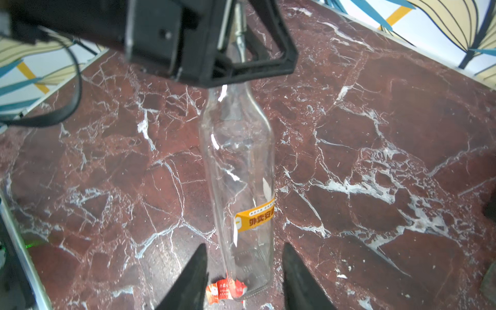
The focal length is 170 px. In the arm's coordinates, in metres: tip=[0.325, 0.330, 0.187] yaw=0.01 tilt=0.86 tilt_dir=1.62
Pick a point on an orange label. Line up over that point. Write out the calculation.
Orange label: at (252, 217)
Where the gripper would land: (250, 239)
Gap right in the picture ≈ 0.004 m
Gap up in the picture ≈ 0.020 m
Picture right, in the arm's axes = (cos(yaw), sin(yaw)) = (cos(0.01), sin(0.01)) = (1.000, 0.010)
Picture up, in the arm's axes = (-sin(yaw), cos(yaw)) = (-0.010, 1.000)
Move = gap right × picture right + gap up × picture up = 0.004 × (1.000, 0.010) + 0.020 × (-0.010, 1.000) = (0.004, 0.020) m
Goal = tip + move = (0.325, 0.330) + (0.004, 0.020) = (0.329, 0.350) m
Distance to move = √(0.004² + 0.020²) = 0.02040 m
Lined up to begin with (within 0.02 m)? 0.02040 ≥ 0.02, so no
